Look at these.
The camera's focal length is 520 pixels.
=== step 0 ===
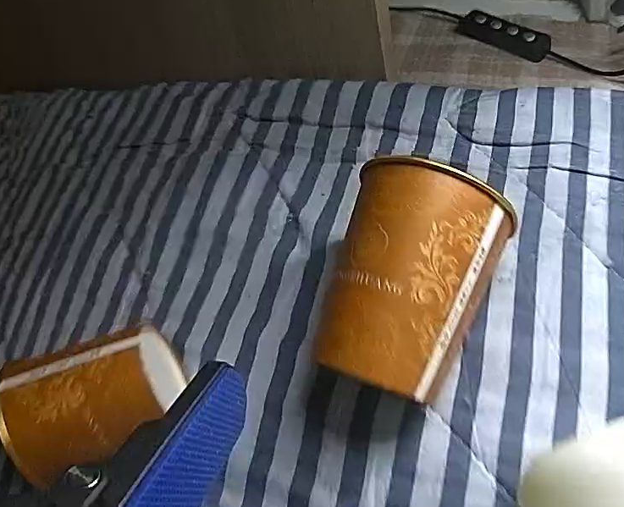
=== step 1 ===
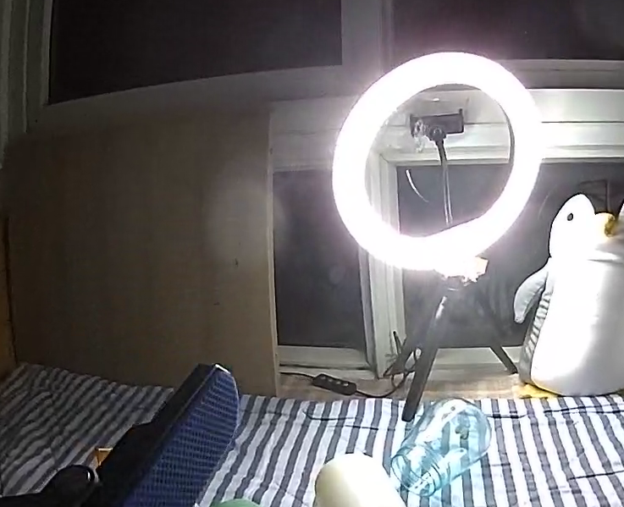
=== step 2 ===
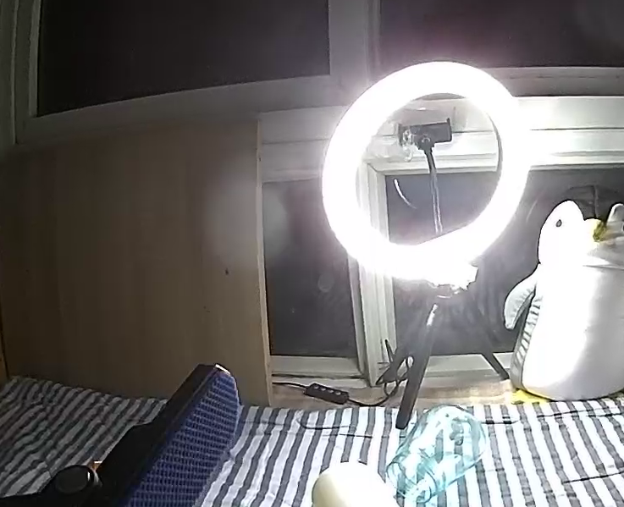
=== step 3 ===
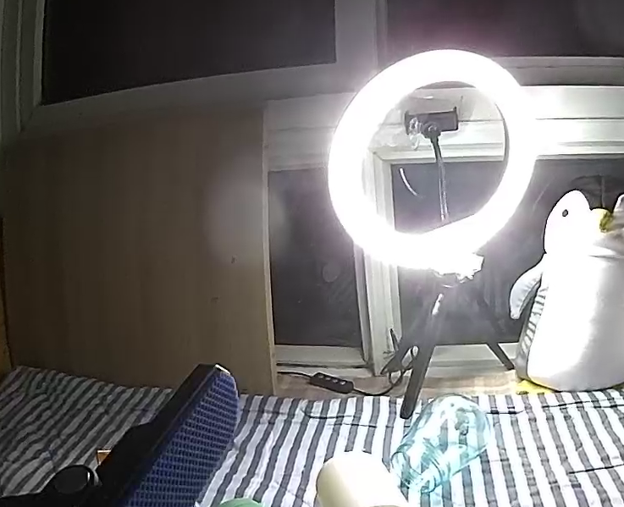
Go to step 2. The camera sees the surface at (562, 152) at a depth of 65.0 cm.
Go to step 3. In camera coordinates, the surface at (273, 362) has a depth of 73.2 cm.
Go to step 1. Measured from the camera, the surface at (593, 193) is 60.8 cm away.
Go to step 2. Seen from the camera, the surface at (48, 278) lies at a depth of 83.9 cm.
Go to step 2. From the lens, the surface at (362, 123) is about 54.1 cm away.
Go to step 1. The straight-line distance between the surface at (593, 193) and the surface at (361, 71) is 36.0 cm.
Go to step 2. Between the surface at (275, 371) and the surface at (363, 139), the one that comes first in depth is the surface at (363, 139).
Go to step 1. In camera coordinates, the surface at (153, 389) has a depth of 76.9 cm.
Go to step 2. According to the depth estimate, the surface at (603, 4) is 62.2 cm from the camera.
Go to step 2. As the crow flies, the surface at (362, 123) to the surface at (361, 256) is 16.0 cm.
